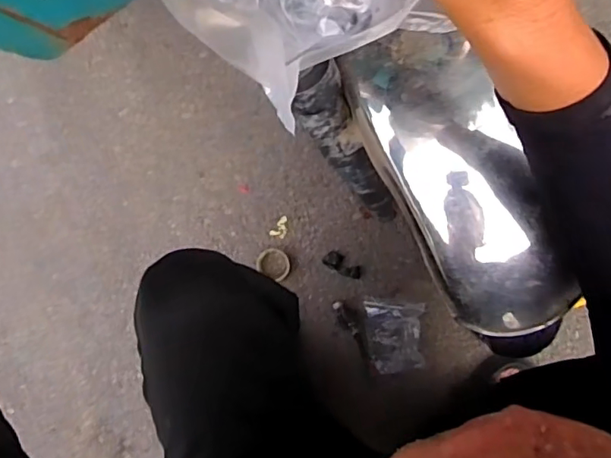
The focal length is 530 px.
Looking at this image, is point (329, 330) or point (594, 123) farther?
point (329, 330)

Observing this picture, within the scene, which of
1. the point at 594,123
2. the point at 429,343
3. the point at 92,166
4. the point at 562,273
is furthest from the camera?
the point at 92,166

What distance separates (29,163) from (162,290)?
1.829ft

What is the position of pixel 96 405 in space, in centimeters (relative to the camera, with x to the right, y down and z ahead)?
(-34.6, 29.4, 90.7)

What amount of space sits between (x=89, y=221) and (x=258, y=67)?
0.733 meters

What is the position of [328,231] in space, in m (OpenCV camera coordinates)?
(0.038, 0.004, 0.865)

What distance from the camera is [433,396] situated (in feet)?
2.736

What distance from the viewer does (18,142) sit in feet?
3.115

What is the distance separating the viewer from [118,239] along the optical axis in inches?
35.97

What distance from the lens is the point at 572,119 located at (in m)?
0.225

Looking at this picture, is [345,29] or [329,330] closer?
[345,29]

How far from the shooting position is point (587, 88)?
210 millimetres

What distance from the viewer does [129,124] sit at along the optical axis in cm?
92.4

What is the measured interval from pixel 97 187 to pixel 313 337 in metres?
0.445

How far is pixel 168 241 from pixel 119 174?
14.4cm

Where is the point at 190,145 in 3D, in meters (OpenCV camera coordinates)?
(-0.194, -0.140, 0.908)

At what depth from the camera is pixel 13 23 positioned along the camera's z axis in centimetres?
49.2

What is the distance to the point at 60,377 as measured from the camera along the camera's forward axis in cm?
92.5

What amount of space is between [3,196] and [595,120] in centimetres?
98.6

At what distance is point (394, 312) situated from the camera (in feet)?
2.625

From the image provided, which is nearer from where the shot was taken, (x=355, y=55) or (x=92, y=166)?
(x=355, y=55)

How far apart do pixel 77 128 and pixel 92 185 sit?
0.101 metres

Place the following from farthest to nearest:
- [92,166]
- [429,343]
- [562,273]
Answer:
[92,166]
[429,343]
[562,273]
